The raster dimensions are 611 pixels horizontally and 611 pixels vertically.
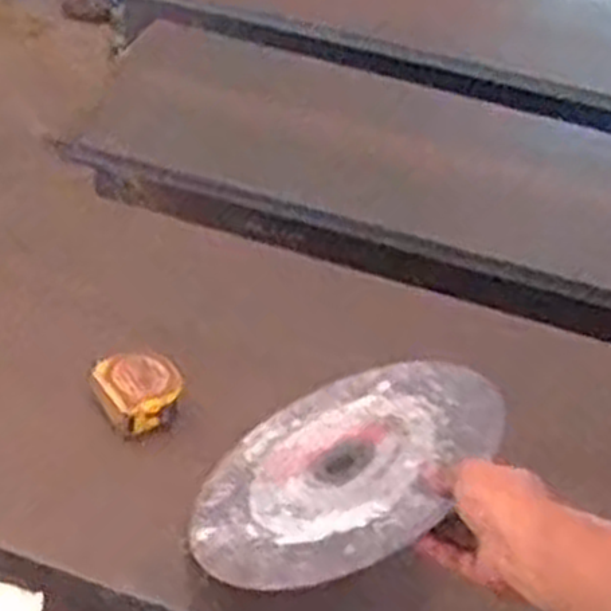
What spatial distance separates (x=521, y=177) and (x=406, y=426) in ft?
2.229

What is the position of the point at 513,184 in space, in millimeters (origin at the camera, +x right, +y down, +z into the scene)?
(270, -160, 1434)

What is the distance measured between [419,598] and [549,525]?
213mm

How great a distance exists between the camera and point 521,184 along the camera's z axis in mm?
1432

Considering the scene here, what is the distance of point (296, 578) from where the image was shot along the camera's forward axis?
29.30 inches

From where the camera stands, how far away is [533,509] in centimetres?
64.2

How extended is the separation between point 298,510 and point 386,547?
0.323 ft

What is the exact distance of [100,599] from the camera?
79.5cm

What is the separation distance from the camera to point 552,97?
5.290 ft

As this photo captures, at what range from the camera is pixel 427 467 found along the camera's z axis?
2.539 feet

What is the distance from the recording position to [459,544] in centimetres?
72.6

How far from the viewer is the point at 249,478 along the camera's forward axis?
0.878 m

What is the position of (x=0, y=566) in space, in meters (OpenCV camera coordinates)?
(-0.231, 0.197, 0.803)

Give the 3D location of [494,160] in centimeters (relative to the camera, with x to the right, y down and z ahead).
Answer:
(24.8, -19.3, 143.9)

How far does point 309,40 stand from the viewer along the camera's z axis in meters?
1.724

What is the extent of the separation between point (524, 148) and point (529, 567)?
0.899m
